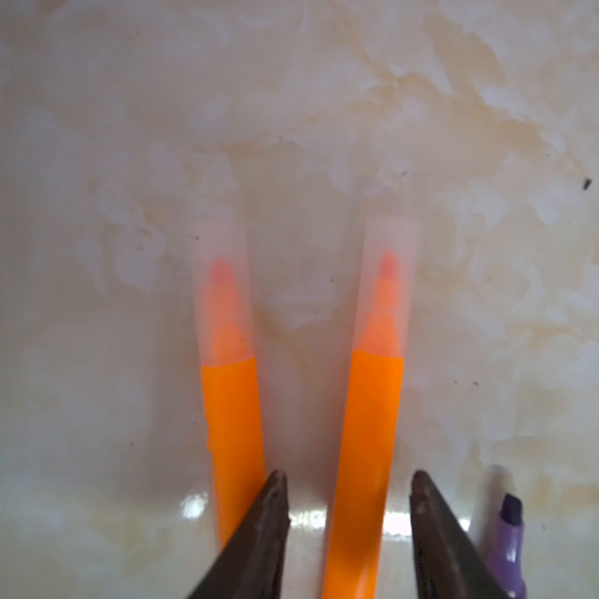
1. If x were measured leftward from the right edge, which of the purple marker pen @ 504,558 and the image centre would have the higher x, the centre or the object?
the centre
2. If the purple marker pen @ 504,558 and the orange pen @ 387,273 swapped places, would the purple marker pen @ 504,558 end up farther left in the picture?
yes
